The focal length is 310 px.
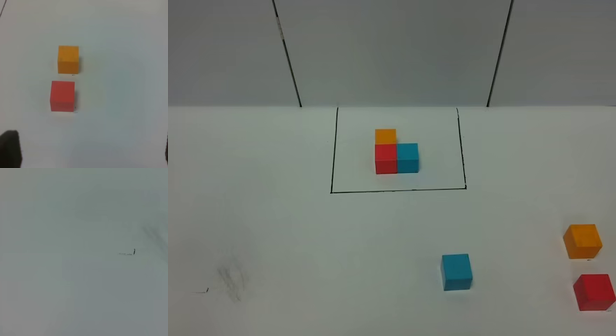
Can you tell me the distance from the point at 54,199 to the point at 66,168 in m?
0.057

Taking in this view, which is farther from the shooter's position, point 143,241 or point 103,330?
point 143,241

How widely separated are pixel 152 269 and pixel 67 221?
12.4 centimetres

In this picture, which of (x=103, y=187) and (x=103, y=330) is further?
(x=103, y=187)

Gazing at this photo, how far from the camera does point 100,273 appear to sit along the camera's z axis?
0.360 m

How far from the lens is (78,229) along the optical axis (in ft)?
1.273

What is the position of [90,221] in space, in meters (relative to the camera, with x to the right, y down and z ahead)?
(0.008, -0.040, 0.393)

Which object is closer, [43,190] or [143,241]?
[143,241]

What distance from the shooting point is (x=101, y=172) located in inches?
16.86

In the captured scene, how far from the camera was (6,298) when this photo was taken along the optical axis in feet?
1.160

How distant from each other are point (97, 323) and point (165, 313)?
0.073 m

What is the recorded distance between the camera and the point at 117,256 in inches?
14.47

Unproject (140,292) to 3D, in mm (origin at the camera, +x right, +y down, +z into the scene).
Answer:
(63, 45, 346)

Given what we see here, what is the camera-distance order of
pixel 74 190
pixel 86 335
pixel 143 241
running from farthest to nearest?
pixel 74 190 → pixel 143 241 → pixel 86 335

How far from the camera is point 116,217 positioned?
0.392 metres

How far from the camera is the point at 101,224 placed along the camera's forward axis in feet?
1.277

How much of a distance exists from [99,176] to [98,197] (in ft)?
0.118

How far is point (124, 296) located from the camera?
345 millimetres

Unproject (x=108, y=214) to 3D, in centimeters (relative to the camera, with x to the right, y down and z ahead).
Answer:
(3.1, -4.9, 39.5)

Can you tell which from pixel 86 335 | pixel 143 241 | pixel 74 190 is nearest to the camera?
pixel 86 335

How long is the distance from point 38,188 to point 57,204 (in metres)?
0.040

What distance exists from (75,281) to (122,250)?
0.067m

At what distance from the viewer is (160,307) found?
0.337 metres
